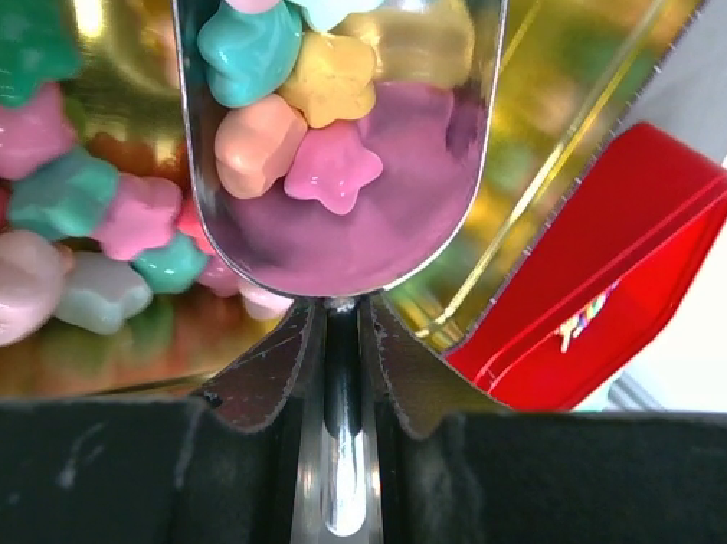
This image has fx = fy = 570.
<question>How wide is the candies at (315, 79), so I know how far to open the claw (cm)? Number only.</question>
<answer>1.9</answer>
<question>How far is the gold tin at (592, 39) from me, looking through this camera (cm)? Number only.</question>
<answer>17.7</answer>
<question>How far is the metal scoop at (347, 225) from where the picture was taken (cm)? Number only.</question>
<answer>12.5</answer>
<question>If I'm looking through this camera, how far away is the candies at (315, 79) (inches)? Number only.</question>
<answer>4.8</answer>
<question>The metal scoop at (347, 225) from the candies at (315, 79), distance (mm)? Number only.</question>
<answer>32</answer>
